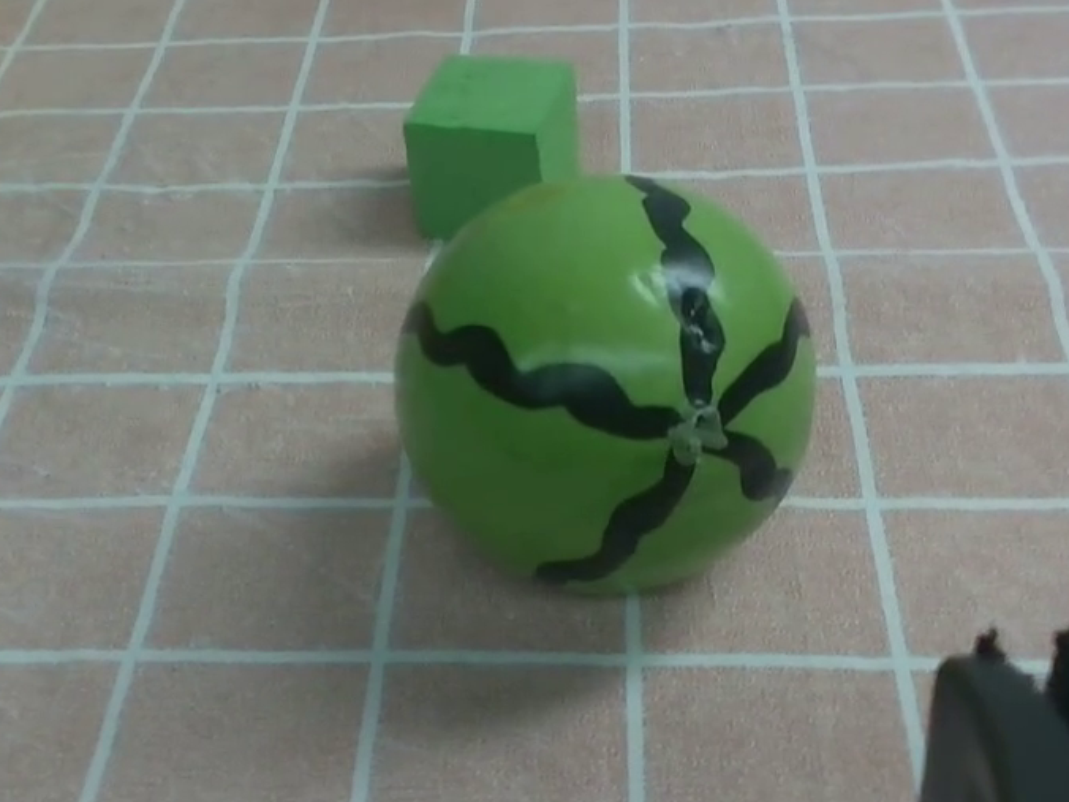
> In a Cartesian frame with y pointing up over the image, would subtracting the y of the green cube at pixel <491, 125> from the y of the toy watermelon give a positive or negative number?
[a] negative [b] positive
a
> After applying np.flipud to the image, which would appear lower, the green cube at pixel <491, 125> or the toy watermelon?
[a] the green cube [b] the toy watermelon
a
